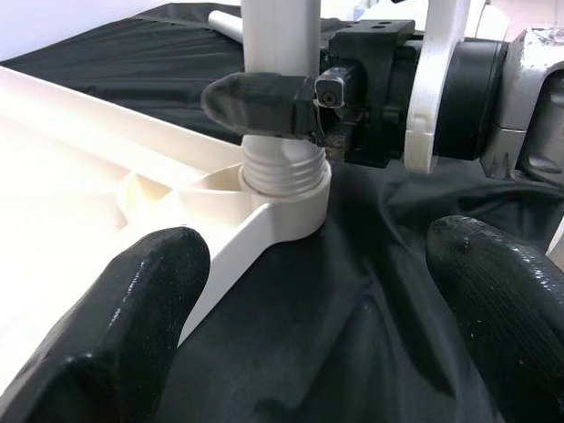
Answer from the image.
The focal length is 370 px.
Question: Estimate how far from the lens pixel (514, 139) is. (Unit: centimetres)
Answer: Depth: 12.8 cm.

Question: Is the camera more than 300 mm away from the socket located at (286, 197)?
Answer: no

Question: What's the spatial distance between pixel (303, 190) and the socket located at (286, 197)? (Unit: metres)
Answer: About 0.010 m apart.

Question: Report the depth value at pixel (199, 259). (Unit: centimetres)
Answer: Pixel (199, 259) sits about 9.3 cm away.

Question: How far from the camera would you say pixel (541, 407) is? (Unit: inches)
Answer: That's 2.4 in.

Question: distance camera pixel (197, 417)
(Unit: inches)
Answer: 5.4 in, roughly.

